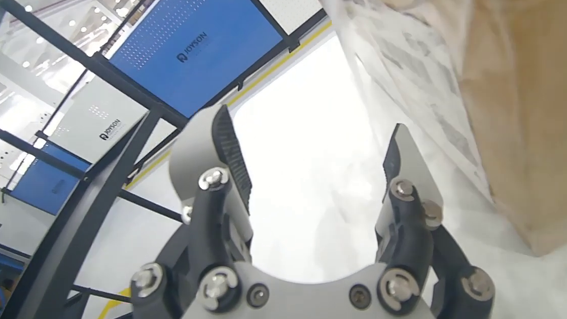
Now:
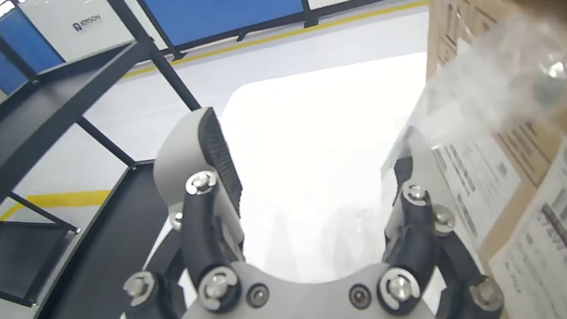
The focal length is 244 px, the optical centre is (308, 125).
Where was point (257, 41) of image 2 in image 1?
[254, 83]
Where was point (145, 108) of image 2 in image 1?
hidden
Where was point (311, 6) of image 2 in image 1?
[288, 32]
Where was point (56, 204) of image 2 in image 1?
hidden
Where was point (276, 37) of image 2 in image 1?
[269, 71]
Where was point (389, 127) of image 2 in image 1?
[351, 80]
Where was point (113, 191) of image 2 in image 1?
hidden
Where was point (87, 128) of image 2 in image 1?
[138, 203]
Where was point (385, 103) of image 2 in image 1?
[344, 66]
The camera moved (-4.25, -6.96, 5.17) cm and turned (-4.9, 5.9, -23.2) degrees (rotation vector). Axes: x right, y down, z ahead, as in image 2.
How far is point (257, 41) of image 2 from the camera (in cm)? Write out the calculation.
In image 1: (254, 83)
Lens distortion: small
With the camera's turn undone = (254, 83) rotated by (4.9, -5.9, 23.2) degrees = (253, 36)
Disparity in y = 36 − 41 = -5 px, too small to triangulate
Depth ≈ 236.6 cm
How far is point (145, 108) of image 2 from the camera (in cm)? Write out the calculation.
In image 1: hidden, so can't triangulate
Depth ≈ 194.6 cm
